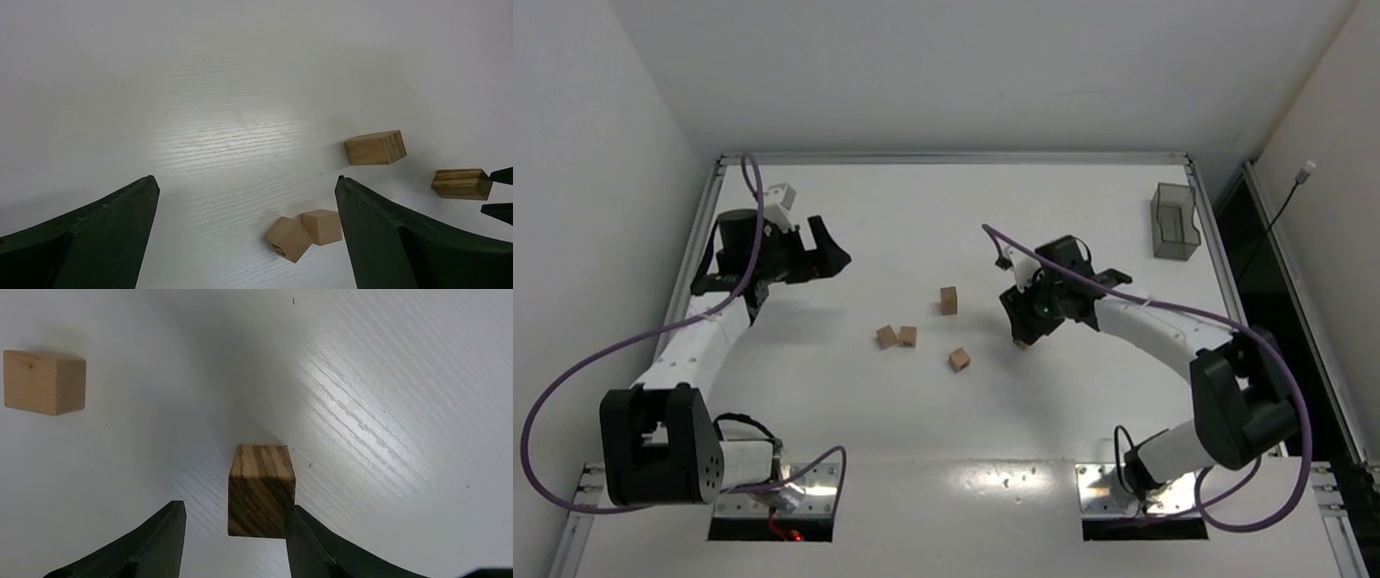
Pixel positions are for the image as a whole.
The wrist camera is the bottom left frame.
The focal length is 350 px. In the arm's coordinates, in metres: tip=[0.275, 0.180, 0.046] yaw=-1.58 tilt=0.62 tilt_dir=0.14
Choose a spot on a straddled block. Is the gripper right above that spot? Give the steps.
Straddled block: pixel (261, 492)
Spot straight below the gripper: (232, 512)
Error right in the image ≈ 0.013 m
Error up in the image ≈ 0.009 m
Image right, in the arm's axes = (cos(yaw), sin(yaw)) = (cos(-1.58), sin(-1.58)) = (-0.009, -1.000)
Image up, in the arm's axes = (-sin(yaw), cos(yaw)) = (1.000, -0.009)
Move = error right · image right + error up · image up = 0.013 · (-0.009, -1.000) + 0.009 · (1.000, -0.009) = (0.009, -0.013) m
New position = tip + move = (0.275, 0.180) + (0.009, -0.013) = (0.284, 0.167) m
Length of the move = √(0.009² + (-0.013)²) = 0.016 m
Lined up (within 0.02 m)? 0.016 < 0.02, so yes
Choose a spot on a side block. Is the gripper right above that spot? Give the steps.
Side block: pixel (43, 383)
Spot straight below the gripper: (232, 512)
Error right in the image ≈ -0.102 m
Error up in the image ≈ 0.055 m
Image right, in the arm's axes = (cos(yaw), sin(yaw)) = (cos(-1.58), sin(-1.58)) = (-0.009, -1.000)
Image up, in the arm's axes = (-sin(yaw), cos(yaw)) = (1.000, -0.009)
Move = error right · image right + error up · image up = -0.102 · (-0.009, -1.000) + 0.055 · (1.000, -0.009) = (0.056, 0.102) m
New position = tip + move = (0.275, 0.180) + (0.056, 0.102) = (0.331, 0.282) m
Length of the move = √(0.056² + 0.102²) = 0.116 m
Lined up (within 0.02 m)? 0.116 ≥ 0.02, so no
